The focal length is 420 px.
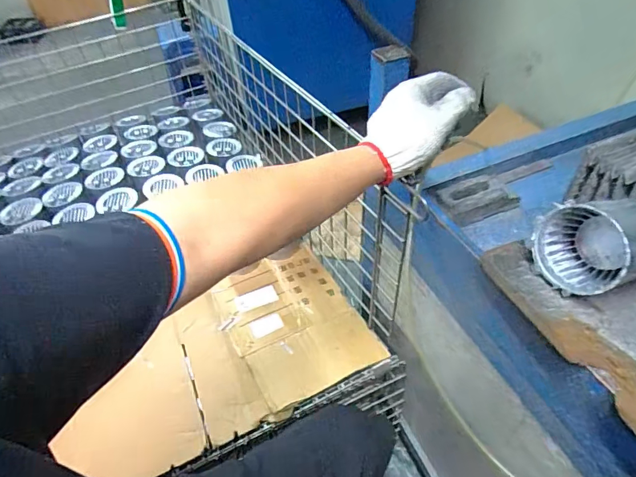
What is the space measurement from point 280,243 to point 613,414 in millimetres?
353

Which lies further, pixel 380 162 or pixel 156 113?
pixel 156 113

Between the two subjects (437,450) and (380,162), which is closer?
(380,162)

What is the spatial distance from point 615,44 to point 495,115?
1.520 ft

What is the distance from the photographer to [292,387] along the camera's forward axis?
711 mm

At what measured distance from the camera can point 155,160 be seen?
1.00m

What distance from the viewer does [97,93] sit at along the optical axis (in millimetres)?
1178

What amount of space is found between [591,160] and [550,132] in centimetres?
33.8

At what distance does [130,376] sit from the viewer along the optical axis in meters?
0.73

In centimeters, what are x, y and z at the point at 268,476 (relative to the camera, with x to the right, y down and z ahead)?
(-6.5, 31.2, 55.2)

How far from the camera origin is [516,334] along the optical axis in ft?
1.61

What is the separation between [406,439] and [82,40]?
49.17 inches

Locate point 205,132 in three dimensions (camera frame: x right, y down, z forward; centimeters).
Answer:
(-29.5, -27.9, 109.9)

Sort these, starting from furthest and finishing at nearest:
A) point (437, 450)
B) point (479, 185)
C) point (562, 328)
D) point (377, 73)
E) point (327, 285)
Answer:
1. point (437, 450)
2. point (327, 285)
3. point (479, 185)
4. point (377, 73)
5. point (562, 328)

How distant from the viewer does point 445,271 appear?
61.5 centimetres

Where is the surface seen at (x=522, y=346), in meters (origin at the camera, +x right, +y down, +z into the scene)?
(0.235, 0.125, 0.491)

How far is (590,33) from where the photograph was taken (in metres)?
1.62

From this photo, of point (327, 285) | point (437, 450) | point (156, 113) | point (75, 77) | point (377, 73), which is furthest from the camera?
point (156, 113)

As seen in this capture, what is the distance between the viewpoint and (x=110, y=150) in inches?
41.20

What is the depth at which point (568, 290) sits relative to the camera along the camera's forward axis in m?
0.45

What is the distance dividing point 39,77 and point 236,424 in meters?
1.02

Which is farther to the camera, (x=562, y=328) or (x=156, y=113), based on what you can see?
(x=156, y=113)

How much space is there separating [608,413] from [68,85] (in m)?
1.32
